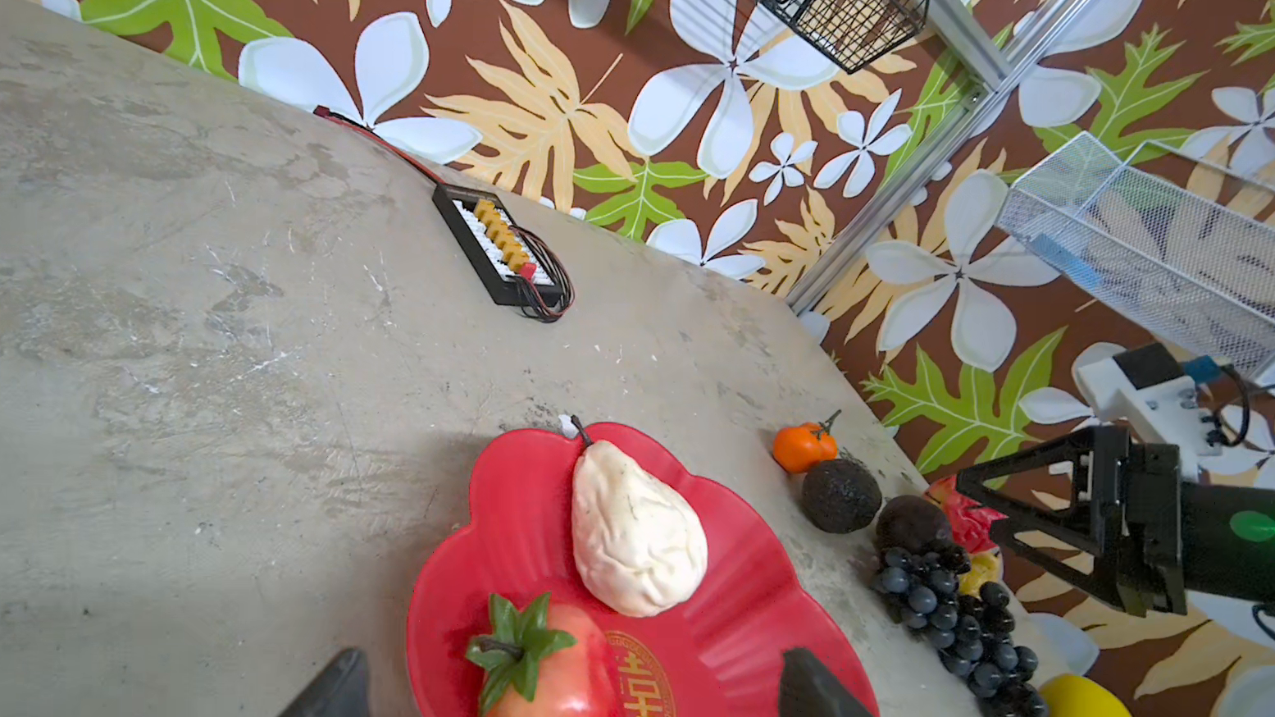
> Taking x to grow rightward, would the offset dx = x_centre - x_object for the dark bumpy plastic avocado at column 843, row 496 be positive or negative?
negative
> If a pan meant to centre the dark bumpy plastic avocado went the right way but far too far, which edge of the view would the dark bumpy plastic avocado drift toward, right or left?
left
